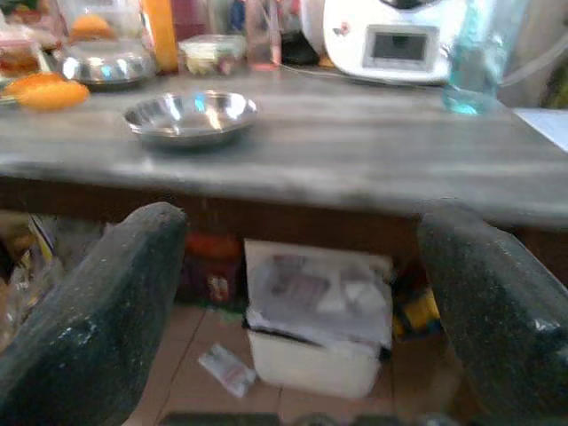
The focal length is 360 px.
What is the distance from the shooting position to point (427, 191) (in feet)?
1.01

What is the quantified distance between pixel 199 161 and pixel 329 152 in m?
0.14

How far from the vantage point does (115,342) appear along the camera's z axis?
0.06 metres

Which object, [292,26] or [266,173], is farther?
[292,26]

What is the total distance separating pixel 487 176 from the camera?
1.098ft

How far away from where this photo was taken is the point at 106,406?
62 mm

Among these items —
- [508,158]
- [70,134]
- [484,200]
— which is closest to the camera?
[484,200]

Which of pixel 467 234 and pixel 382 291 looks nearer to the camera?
pixel 467 234

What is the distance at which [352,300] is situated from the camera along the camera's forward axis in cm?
79.8

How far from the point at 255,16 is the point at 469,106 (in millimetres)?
474

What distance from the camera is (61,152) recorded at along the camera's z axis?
0.38 meters

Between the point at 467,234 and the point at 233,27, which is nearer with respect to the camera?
the point at 467,234

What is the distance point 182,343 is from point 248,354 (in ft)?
0.64

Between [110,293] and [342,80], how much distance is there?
687mm

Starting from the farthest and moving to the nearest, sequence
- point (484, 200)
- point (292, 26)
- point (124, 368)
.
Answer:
point (292, 26)
point (484, 200)
point (124, 368)

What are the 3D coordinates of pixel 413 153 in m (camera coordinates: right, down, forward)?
(0.138, -0.056, 0.379)

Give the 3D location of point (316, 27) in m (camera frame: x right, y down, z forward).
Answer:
(0.077, -0.410, 0.823)

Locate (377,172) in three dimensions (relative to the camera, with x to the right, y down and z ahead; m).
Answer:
(0.089, -0.032, 0.339)

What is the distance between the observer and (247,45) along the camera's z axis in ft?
2.52

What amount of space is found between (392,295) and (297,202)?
2.416ft

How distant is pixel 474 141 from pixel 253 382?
2.585 ft

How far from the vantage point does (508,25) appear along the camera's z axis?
441mm

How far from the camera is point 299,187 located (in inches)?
12.48
